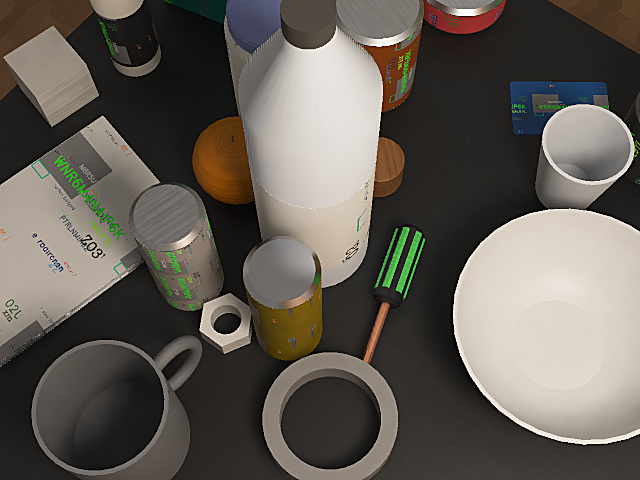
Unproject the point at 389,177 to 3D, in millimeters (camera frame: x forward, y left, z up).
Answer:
(769, -57, 51)

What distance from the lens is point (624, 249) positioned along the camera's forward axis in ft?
2.391

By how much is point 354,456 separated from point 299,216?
199mm

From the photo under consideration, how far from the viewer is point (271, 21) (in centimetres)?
69.5

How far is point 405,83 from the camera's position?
80.0cm

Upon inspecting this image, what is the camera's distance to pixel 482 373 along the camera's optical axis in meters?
0.708

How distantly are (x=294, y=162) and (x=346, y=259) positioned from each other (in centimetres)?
17.8

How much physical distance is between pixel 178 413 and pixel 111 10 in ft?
1.079

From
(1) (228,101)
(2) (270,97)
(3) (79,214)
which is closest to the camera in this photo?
(2) (270,97)

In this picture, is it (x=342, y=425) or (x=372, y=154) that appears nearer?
(x=372, y=154)

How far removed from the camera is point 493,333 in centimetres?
74.0

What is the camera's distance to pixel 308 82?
1.712ft

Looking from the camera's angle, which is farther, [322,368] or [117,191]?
[117,191]

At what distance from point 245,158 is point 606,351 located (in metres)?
0.322

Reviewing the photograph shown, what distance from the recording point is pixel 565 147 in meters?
0.784

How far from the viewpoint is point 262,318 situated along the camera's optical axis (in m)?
0.654

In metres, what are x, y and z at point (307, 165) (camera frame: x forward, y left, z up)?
(0.567, 0.008, 0.045)
